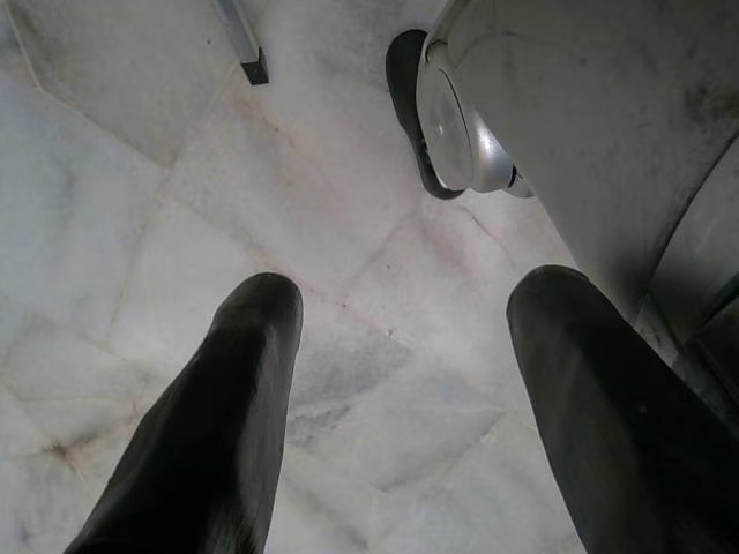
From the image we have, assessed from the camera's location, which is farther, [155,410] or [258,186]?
[258,186]

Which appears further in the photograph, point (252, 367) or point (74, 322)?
point (74, 322)

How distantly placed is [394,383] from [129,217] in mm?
412

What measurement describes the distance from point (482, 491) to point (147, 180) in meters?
0.669

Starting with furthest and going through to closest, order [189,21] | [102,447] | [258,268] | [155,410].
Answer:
1. [102,447]
2. [258,268]
3. [189,21]
4. [155,410]

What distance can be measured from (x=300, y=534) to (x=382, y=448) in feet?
0.793

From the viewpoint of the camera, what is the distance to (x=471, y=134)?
230mm

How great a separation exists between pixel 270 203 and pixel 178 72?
0.175m

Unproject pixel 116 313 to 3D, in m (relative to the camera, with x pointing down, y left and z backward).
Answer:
(0.044, 0.344, -0.624)

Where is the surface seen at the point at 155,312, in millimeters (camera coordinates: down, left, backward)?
(42, 289, -622)

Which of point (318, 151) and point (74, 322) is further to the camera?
point (74, 322)

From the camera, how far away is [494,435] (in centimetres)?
69.4

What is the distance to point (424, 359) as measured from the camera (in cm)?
64.4

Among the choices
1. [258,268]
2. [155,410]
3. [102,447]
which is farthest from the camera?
[102,447]

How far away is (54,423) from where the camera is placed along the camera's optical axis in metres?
0.698

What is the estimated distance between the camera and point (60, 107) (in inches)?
20.90

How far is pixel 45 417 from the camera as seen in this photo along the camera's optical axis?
0.694 m

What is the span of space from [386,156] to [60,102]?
14.95 inches

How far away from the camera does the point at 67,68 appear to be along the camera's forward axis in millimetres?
516

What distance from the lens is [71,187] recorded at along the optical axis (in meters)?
0.565

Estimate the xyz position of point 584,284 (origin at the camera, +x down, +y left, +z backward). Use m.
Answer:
(0.001, -0.040, -0.087)

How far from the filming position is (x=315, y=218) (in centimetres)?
57.5

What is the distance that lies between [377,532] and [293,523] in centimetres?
14.2
